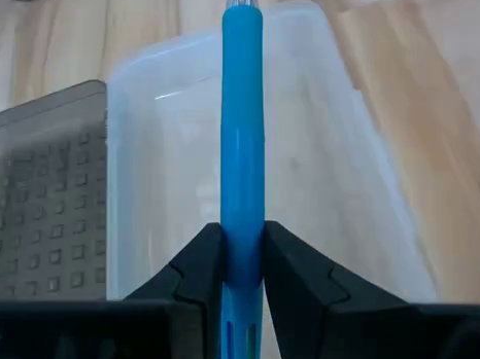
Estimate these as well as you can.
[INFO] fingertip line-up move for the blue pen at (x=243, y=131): 0.1 inches to the left, then 1.4 inches up.
